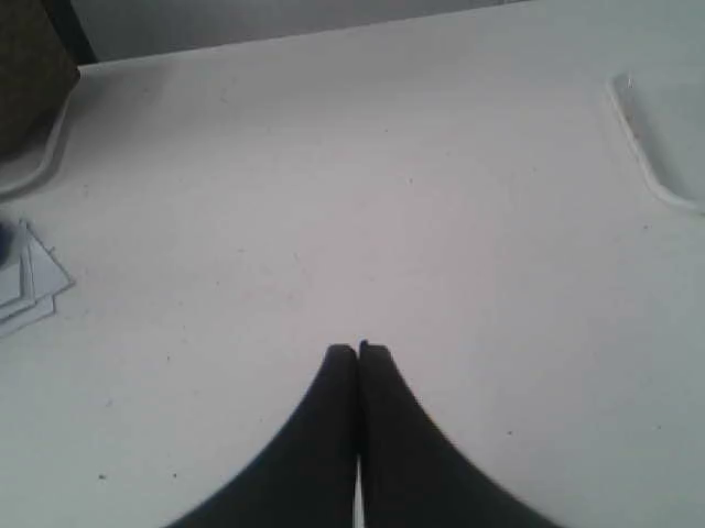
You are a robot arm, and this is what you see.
Question: How far must you still advance to be level with the tray near [660, 136] (centimeters)? Write numbers in words.
Answer: thirty-one centimetres

Question: From the wrist camera, does the tray near [660, 136] show up left or right of the gripper?
Answer: right

